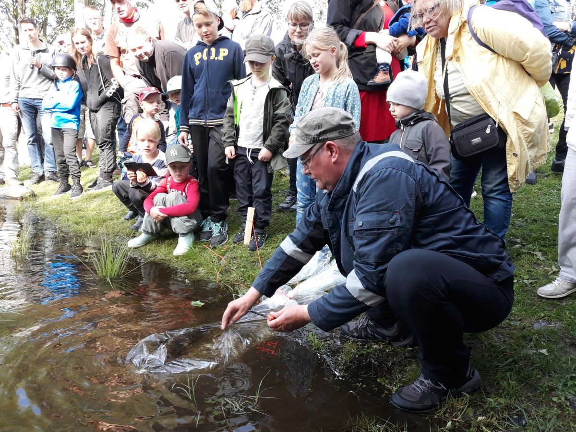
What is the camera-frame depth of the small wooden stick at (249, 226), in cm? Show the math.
Edge pixels: (251, 207), (246, 244)
Actual span parallel to the image plane ≈ 37.0 cm
Span in the image = √((251 - 246)² + (244 - 207)²) = 37 px
Focal length ≈ 490 px
Depth = focal length × actual span / span in the image = 490 × 37.0 / 37 = 490.0 cm
